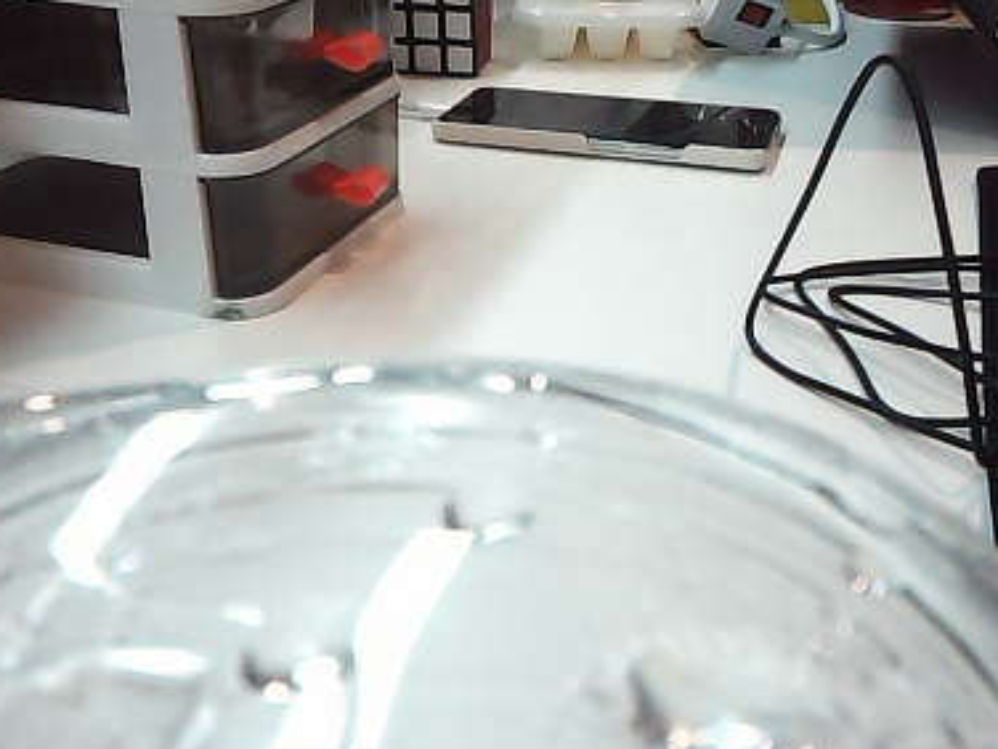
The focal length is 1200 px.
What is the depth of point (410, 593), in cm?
27.4
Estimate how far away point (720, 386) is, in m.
0.37
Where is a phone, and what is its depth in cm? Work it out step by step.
Pixel: (670, 131)
Opposite edges: (448, 110), (778, 142)
Size in pixels = √((778 - 448)² + (142 - 110)²) = 332 px
True size ≈ 16.4 cm
Depth = focal length × true size / size in pixels = 1200 × 16.4 / 332 = 59.3 cm
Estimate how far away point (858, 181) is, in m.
0.54
